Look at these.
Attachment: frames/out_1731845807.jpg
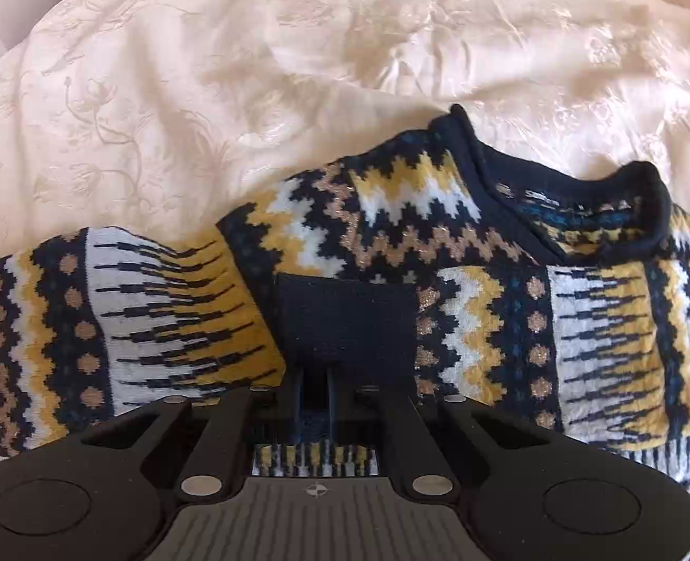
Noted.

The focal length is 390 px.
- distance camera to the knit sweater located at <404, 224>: 20.2 centimetres
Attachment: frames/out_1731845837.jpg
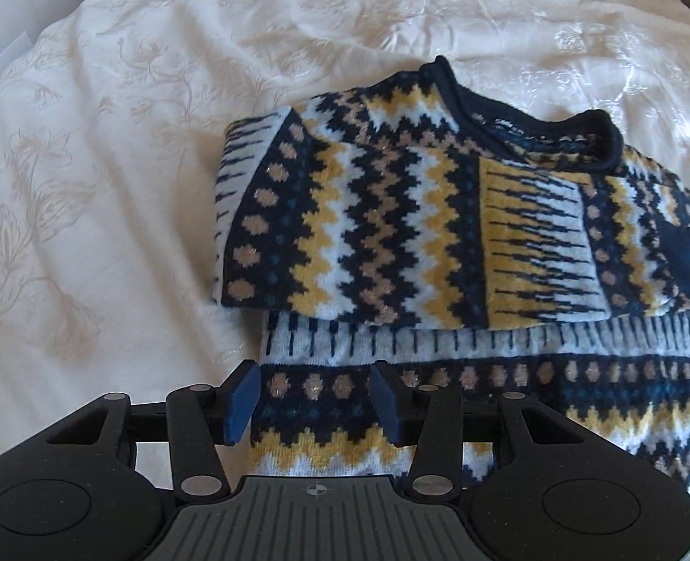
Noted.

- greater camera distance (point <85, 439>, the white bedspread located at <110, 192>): The white bedspread located at <110, 192>
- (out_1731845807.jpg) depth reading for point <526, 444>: 7.5 centimetres
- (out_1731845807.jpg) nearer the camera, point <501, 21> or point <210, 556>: Point <210, 556>
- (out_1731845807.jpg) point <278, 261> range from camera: 19.6 centimetres
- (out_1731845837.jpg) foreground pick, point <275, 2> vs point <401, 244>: Point <401, 244>
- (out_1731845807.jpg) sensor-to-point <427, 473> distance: 6.5 centimetres
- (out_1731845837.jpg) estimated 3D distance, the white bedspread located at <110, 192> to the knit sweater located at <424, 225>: 20.7 centimetres
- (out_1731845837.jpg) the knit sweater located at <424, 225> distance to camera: 22.4 centimetres
